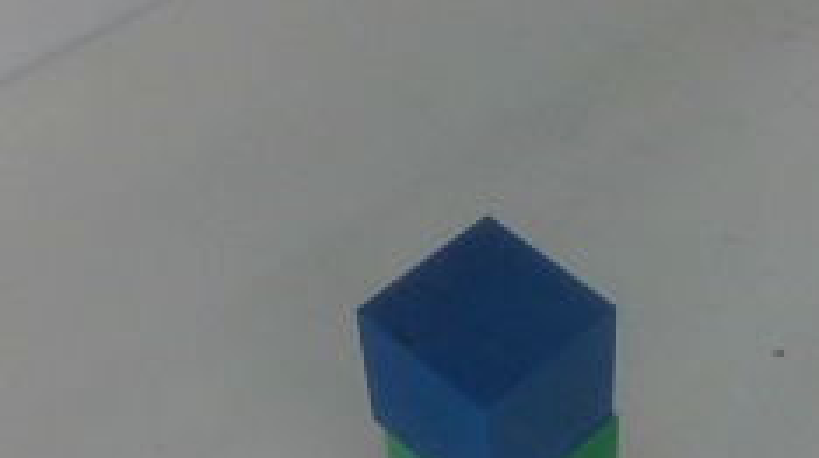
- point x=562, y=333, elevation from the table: 0.152 m
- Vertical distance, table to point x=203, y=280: 0.000 m
